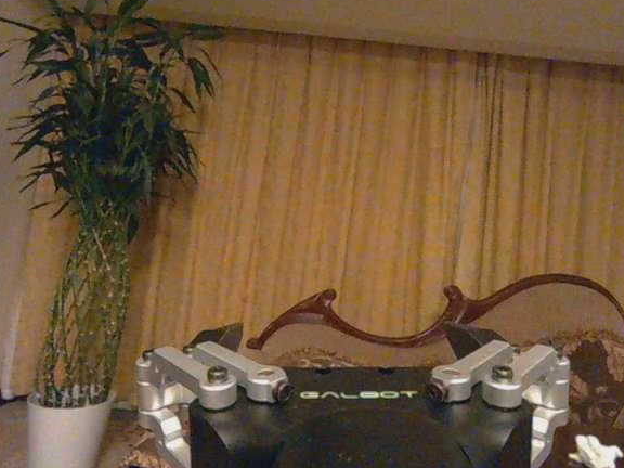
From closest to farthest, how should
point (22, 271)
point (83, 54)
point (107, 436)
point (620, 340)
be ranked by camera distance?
point (620, 340) < point (83, 54) < point (107, 436) < point (22, 271)

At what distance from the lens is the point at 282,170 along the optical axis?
8.093 feet

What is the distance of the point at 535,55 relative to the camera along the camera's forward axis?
2.397 meters

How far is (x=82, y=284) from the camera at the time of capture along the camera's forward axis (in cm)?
186.9

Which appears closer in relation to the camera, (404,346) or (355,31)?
(404,346)

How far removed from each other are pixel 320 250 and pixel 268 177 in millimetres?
521

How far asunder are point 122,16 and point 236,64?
2.783 feet

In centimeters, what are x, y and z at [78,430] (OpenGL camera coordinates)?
(-93.0, -78.4, -171.1)

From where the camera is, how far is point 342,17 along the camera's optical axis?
7.321 ft

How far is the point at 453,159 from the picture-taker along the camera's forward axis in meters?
2.425

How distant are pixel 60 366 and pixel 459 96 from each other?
97.15 inches

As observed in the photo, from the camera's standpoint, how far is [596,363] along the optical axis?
156.1cm

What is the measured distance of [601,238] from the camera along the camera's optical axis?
2.372 m

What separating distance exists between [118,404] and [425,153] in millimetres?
2241

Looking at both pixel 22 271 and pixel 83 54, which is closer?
pixel 83 54

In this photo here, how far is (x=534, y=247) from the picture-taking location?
2390 mm

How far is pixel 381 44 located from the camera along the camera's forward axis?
249.7cm

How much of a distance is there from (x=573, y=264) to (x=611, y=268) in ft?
0.696

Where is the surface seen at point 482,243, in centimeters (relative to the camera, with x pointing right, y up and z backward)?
(96.7, -5.1, -238.2)

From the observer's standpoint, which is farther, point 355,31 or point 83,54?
point 355,31

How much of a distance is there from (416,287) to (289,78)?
1.422m

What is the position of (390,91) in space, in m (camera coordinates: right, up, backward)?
(0.460, 0.835, -2.472)

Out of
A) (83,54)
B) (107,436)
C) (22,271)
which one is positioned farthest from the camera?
(22,271)
